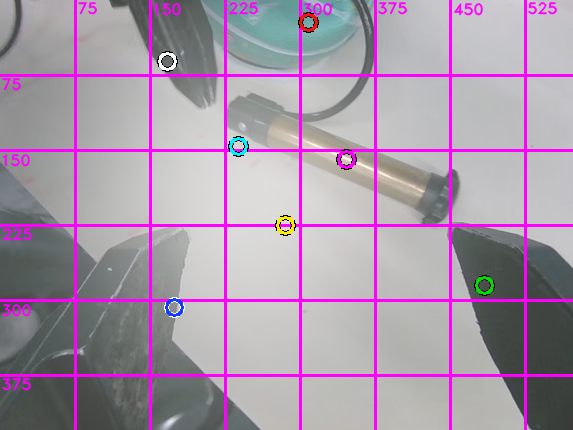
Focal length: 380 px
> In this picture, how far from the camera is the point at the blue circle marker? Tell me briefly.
Approximately 9.2 cm.
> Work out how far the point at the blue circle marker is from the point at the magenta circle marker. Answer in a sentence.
I get 21.4 cm.
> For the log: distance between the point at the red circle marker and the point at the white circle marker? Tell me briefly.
About 11.4 cm, straight-line.
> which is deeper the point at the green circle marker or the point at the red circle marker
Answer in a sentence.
The point at the red circle marker is the farther one.
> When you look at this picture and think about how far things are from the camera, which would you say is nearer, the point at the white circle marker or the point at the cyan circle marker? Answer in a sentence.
The point at the white circle marker sits closer.
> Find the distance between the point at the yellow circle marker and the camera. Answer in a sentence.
I'd estimate 28.1 cm.
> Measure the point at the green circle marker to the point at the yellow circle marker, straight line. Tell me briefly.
About 20.0 cm, straight-line.
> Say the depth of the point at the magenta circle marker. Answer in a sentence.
The depth is 28.3 cm.
